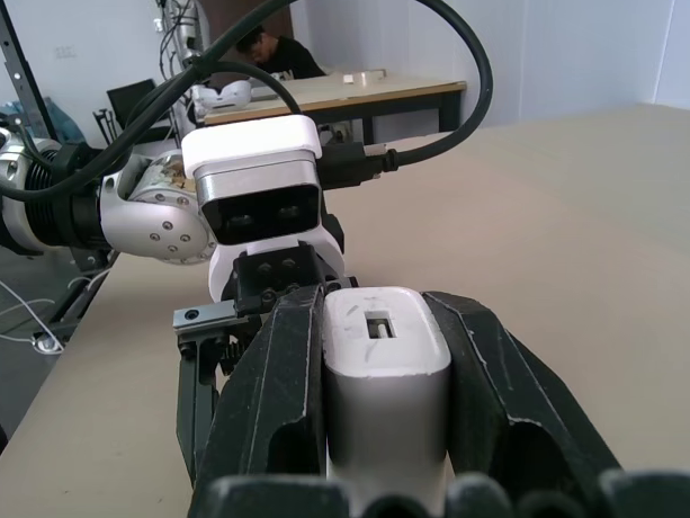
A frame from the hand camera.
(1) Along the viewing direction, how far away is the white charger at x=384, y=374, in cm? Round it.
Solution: 7 cm
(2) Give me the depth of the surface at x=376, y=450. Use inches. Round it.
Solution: 3 in
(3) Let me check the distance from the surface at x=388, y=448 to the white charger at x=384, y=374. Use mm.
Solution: 16 mm
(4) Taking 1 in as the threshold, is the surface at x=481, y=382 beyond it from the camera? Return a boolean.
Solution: true
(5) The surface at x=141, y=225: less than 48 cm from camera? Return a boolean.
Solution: true
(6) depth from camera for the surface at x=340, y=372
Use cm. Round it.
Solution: 7 cm
